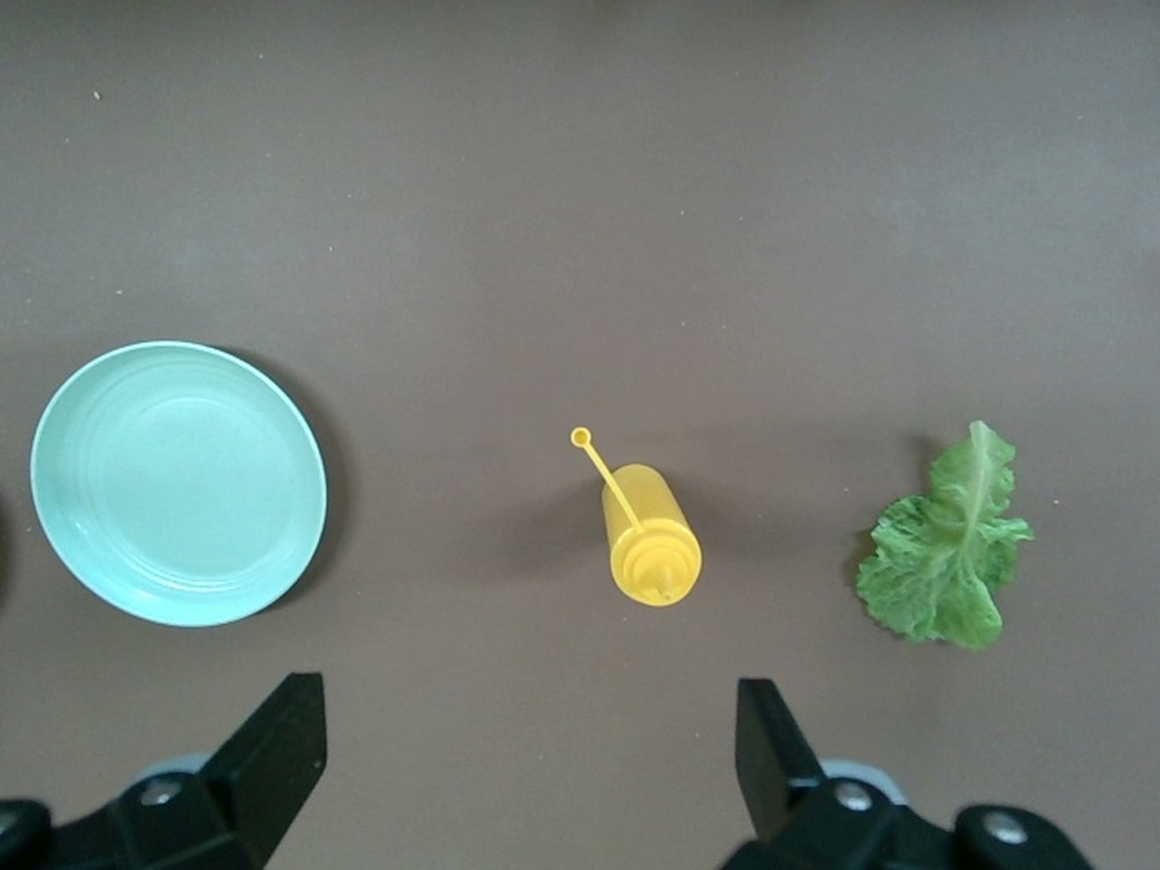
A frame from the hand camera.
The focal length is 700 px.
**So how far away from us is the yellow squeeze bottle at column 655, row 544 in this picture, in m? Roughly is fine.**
0.35m

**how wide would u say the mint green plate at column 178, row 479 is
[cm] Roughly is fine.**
20cm

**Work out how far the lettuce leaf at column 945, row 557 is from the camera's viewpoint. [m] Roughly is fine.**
0.49m

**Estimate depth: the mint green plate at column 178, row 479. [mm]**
492mm

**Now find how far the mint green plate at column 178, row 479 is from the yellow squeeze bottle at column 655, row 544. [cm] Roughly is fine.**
35cm

